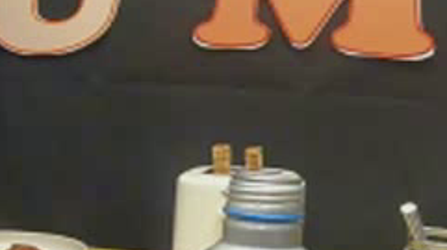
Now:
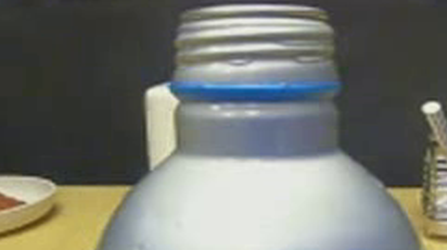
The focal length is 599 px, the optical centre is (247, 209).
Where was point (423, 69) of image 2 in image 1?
[417, 168]
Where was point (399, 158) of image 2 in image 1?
[390, 244]
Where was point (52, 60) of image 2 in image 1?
[92, 130]
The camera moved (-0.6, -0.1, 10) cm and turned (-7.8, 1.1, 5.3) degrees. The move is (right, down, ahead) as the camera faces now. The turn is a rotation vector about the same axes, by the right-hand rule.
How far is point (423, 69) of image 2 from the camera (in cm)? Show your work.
In image 1: (417, 168)
Lens distortion: too large to triangulate
Depth by eye ≈ 72.4 cm
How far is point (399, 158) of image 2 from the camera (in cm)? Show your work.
In image 1: (390, 244)
Lens distortion: too large to triangulate
Depth by eye ≈ 75.8 cm
